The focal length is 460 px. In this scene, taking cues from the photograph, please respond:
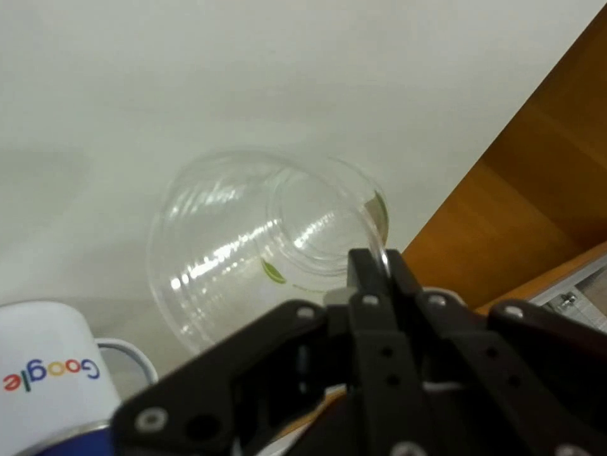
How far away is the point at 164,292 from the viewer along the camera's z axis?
0.766ft

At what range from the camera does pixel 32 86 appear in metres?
0.18

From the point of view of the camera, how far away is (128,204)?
252mm

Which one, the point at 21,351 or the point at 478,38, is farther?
the point at 478,38

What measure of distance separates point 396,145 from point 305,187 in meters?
0.17

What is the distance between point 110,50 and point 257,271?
0.393 feet

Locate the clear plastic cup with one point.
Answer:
(222, 235)

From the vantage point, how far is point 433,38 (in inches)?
12.01

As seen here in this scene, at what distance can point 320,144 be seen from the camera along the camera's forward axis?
0.32 metres

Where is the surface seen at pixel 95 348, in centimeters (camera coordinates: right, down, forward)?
(-12.4, 7.2, 27.4)

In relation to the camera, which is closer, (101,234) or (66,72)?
(66,72)

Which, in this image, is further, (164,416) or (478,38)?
(478,38)

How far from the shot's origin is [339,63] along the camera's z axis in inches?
10.60

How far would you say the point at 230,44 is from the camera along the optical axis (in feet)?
0.71

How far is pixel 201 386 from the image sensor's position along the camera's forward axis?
0.09 metres

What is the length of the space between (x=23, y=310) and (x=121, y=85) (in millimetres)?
144

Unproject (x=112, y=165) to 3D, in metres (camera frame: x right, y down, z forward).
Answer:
(-0.094, -0.031, 0.227)
